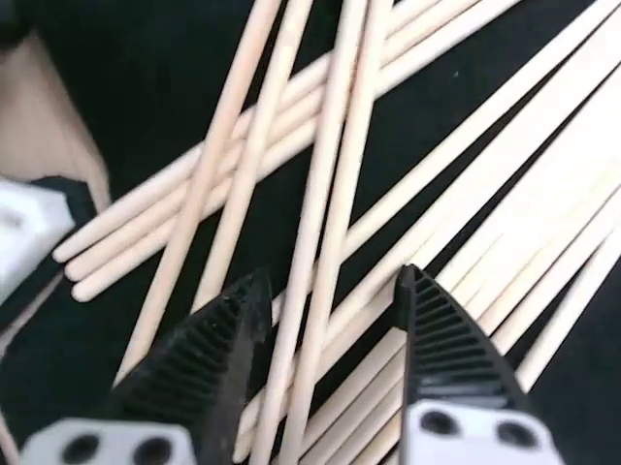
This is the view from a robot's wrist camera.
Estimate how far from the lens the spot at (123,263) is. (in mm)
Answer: About 130 mm
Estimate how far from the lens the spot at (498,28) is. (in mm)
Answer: About 126 mm
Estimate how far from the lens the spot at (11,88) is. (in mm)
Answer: About 125 mm
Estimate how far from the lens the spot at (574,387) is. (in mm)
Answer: About 140 mm
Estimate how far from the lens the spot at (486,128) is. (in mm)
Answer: About 129 mm
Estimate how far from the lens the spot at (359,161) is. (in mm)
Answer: About 127 mm
